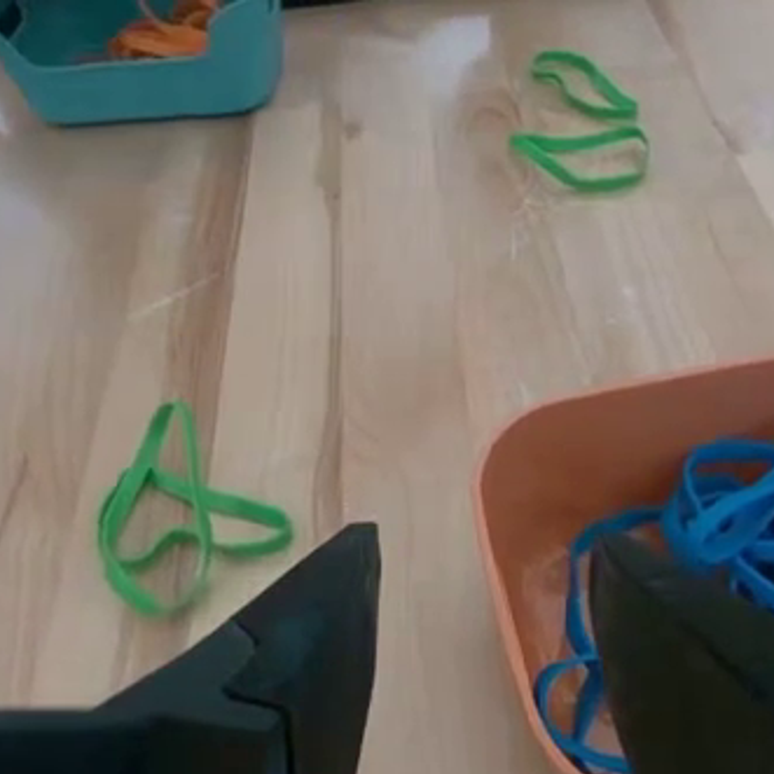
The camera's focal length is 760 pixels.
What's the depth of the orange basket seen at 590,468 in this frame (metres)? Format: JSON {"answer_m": 0.218}
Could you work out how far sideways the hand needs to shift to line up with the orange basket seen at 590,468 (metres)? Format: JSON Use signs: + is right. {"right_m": 0.038}
